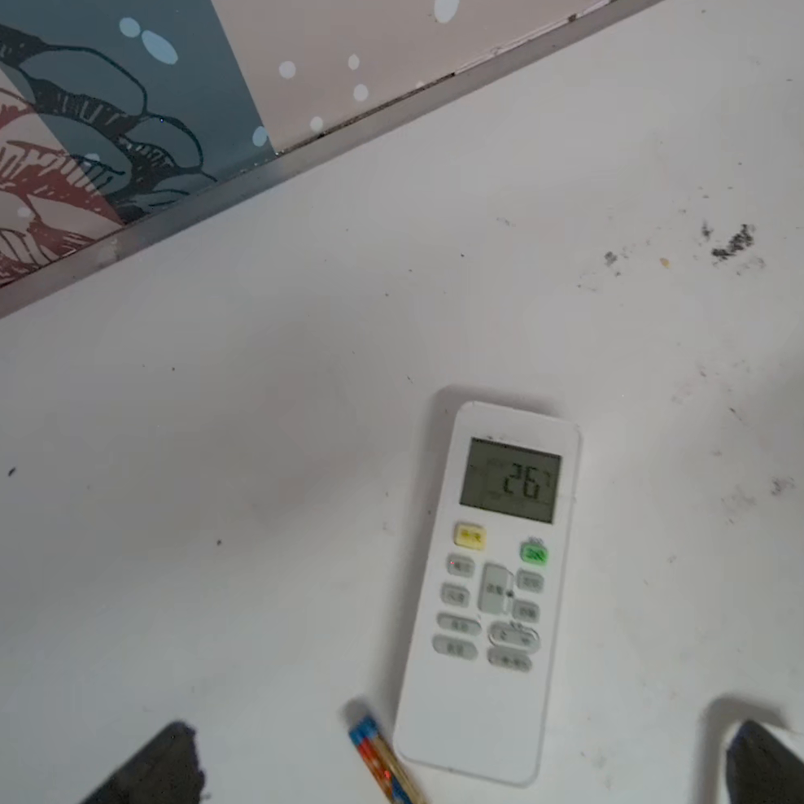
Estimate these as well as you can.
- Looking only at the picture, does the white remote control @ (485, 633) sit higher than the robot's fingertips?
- Yes.
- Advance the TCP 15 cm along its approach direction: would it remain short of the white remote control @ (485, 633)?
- No
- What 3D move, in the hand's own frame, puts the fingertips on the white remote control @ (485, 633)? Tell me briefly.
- Move 13 mm right, 68 mm down and 92 mm forward.
